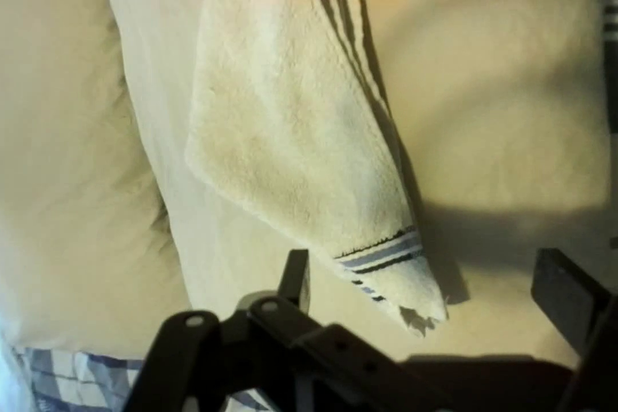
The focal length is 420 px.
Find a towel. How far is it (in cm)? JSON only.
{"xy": [288, 150], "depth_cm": 26.3}
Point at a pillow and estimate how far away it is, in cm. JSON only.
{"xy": [80, 275], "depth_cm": 53.7}
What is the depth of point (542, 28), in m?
0.21
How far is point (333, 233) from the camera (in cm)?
25.3
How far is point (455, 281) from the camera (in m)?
0.27
